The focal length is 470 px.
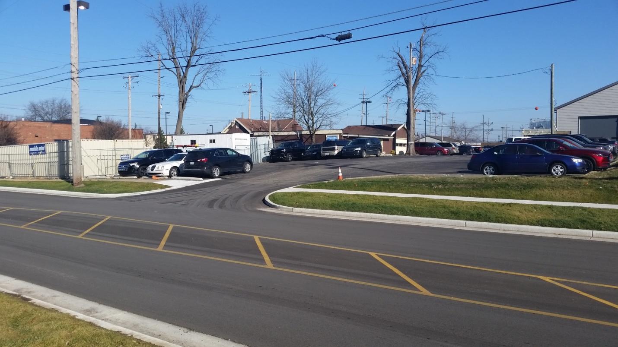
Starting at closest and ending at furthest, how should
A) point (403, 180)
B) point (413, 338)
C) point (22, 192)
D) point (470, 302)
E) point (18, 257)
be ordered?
point (413, 338), point (470, 302), point (18, 257), point (403, 180), point (22, 192)

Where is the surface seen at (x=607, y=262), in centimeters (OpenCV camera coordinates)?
(577, 172, 908)

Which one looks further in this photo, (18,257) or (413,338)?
(18,257)

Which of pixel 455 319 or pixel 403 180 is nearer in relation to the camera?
pixel 455 319

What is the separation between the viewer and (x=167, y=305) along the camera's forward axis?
6.81 metres

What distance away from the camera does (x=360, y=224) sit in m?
13.9

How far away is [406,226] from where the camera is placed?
13.4 metres

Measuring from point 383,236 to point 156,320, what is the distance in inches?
268

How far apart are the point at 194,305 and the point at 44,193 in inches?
898

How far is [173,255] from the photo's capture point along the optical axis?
32.7ft

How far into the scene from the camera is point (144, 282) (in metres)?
8.04

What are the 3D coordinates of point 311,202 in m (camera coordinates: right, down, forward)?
(0.09, 1.04, 16.97)

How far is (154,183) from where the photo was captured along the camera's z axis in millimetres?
25031

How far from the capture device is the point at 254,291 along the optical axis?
7.38 metres

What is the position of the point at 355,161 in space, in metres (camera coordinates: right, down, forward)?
(3.33, -0.88, 33.62)

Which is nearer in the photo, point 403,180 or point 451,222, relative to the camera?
point 451,222

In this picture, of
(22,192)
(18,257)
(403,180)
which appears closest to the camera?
(18,257)

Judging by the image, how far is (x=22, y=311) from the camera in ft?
20.2

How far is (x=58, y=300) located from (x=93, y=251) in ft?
11.5

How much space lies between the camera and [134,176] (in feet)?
101

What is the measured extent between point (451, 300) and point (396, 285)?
1.00m

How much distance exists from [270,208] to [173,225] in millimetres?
4520

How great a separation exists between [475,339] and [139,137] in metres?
65.4
